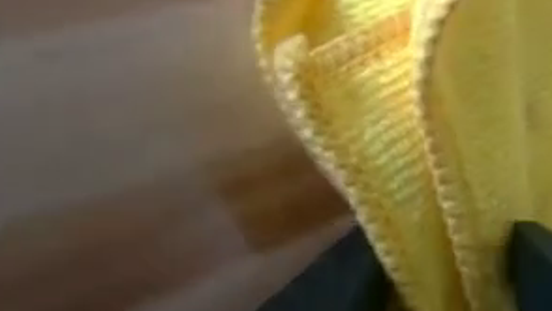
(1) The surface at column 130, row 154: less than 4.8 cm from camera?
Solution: No
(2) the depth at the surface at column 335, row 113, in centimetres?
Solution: 9.3
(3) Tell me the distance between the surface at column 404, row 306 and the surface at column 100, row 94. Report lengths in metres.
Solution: 0.057
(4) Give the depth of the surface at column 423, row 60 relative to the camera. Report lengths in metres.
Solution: 0.094
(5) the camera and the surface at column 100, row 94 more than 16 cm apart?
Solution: No
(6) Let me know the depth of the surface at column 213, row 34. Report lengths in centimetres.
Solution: 10.7
